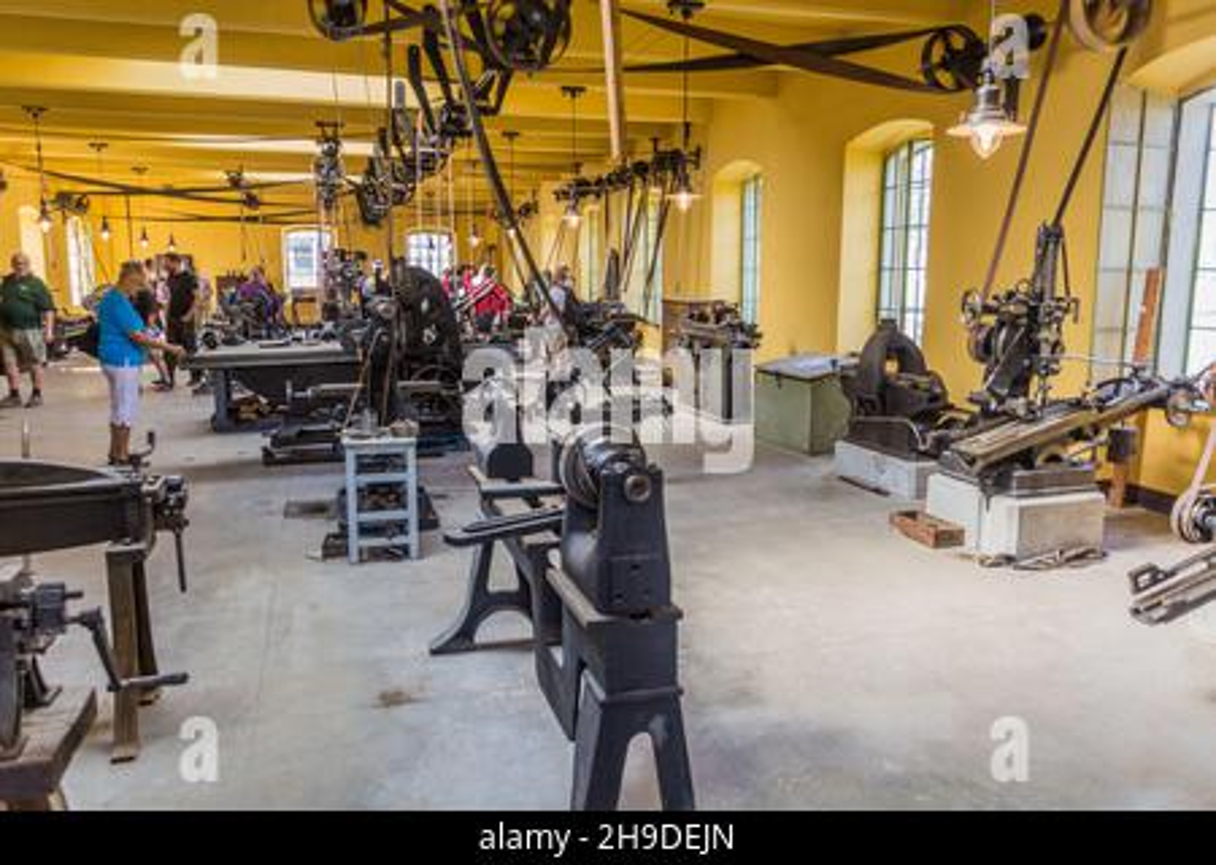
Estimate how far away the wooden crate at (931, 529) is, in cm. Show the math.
Opposite edges: (890, 516), (963, 544)
Physical span: about 37.4 cm
Span in pixels = sqrt((963 - 890)^2 + (544 - 516)^2) = 78 px
Focal length: about 950 px
Depth = focal length * physical span / span in pixels = 950 * 37.4 / 78 = 455.5 cm
